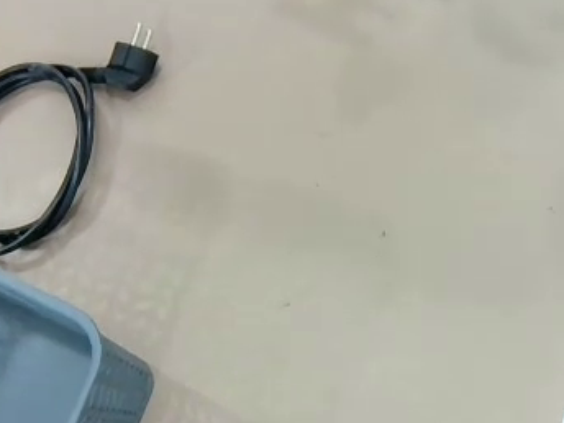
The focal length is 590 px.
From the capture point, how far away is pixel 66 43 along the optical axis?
1.611 feet

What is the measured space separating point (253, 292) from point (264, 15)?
235 mm

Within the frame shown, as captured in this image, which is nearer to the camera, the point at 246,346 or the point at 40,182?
the point at 246,346

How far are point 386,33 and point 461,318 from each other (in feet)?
0.774

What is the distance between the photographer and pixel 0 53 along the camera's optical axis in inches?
19.51

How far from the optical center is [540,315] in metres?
0.384

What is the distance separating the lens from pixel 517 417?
0.361 metres

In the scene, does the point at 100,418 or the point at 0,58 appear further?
the point at 0,58

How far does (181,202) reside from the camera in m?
0.429

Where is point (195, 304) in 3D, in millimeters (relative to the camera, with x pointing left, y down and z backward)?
(59, 63, -402)

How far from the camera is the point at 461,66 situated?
454 millimetres

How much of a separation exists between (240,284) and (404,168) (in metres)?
0.145

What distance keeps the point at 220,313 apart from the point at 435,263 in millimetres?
152

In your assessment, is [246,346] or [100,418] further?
[246,346]

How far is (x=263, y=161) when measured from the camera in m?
0.436

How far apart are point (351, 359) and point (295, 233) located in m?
0.096

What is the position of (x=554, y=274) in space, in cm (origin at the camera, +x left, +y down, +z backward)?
(-19.6, 4.1, -39.3)

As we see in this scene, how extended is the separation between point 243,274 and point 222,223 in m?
0.041

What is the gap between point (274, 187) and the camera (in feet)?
1.404

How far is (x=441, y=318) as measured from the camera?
388 millimetres

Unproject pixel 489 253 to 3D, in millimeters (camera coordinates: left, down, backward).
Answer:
(-146, 27, -401)

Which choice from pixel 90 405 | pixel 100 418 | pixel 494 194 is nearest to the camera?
pixel 90 405

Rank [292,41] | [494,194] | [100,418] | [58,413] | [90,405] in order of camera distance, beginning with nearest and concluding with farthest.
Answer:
[90,405] < [100,418] < [58,413] < [494,194] < [292,41]
